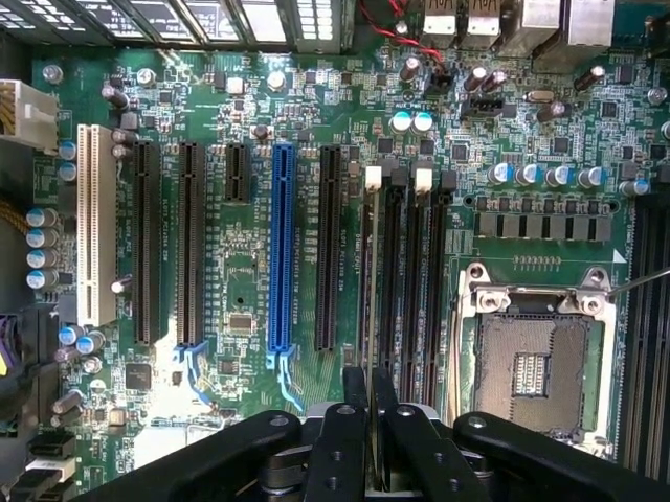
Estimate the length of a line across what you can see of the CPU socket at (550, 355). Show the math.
Physical span ≈ 7.8 cm
Opposite edges: (451, 348), (612, 360)
Apparent span = √((612 − 451)² + (360 − 348)²) = 161 px
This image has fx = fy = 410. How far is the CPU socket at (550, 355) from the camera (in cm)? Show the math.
Depth = focal length × physical span ÷ apparent span = 410 × 7.8 ÷ 161 = 19.9 cm
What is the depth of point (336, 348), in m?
0.192
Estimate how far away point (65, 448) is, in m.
0.189
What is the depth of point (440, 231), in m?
0.185
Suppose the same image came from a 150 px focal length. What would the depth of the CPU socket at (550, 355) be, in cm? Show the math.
Depth = focal length × physical span ÷ apparent span = 150 × 7.8 ÷ 161 = 7.3 cm
